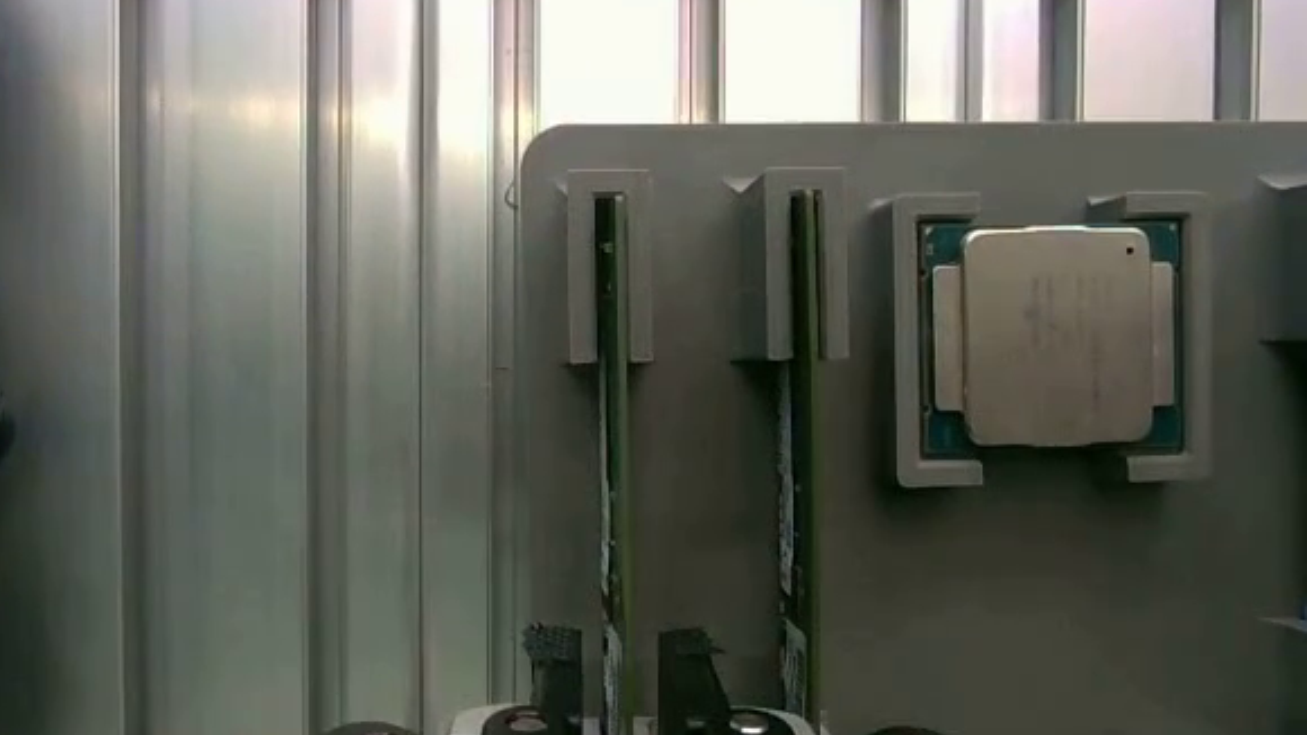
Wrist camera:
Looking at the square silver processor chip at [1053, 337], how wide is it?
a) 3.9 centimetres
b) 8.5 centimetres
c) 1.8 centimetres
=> a)
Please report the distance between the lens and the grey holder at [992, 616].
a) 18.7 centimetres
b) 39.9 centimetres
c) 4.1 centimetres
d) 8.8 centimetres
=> a)
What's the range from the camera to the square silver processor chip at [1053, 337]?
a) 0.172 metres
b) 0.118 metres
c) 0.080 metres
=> a)
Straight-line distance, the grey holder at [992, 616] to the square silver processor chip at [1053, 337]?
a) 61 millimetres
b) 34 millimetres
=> a)
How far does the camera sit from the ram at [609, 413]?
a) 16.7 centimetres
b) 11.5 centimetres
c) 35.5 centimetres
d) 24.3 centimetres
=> a)
